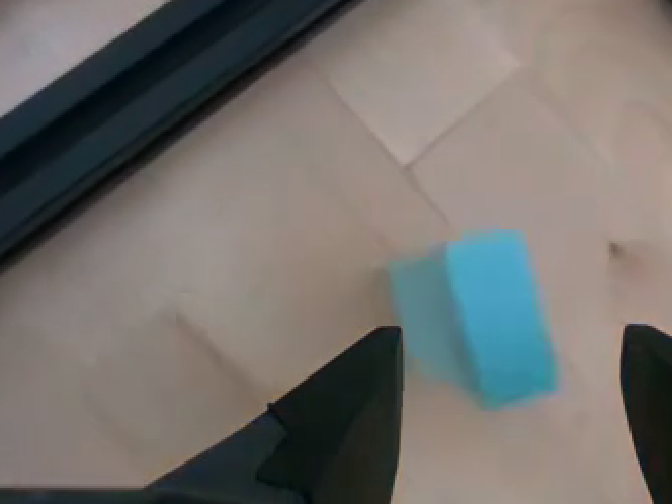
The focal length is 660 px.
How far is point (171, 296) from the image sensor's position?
0.16 m

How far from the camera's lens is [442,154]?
0.17 m

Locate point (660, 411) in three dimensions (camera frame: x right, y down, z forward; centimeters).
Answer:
(4.2, 2.1, 7.9)

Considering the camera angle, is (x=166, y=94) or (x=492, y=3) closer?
(x=166, y=94)

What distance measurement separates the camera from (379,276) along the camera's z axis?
0.537 ft

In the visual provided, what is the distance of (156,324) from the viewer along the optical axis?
0.16 m

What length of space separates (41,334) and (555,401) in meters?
0.12

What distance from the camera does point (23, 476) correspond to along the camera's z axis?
0.507ft

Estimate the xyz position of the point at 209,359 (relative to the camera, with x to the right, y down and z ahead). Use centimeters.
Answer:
(-2.8, 2.5, 15.9)

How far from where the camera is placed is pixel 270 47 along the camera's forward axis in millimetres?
147

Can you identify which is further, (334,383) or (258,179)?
(258,179)

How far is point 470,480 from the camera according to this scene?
0.546ft

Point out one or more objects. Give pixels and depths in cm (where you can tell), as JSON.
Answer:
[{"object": "black frame rail", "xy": [112, 88], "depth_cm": 14.2}, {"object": "mint teal block", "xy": [476, 318]}]

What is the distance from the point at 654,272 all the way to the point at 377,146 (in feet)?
0.28

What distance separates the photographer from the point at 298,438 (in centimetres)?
6.9

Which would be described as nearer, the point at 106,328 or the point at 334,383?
the point at 334,383

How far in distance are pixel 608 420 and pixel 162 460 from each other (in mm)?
114
